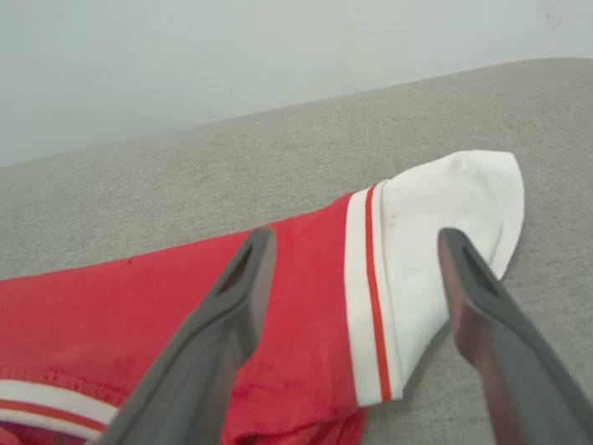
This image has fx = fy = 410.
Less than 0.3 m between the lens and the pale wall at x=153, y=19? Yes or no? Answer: No
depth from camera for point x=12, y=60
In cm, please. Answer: 54.8 cm
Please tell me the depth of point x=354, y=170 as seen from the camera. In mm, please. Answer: 287 mm
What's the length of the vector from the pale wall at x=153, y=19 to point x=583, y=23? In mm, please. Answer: 566 mm
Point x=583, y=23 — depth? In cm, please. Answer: 50.5 cm
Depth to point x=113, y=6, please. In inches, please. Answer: 19.9 in
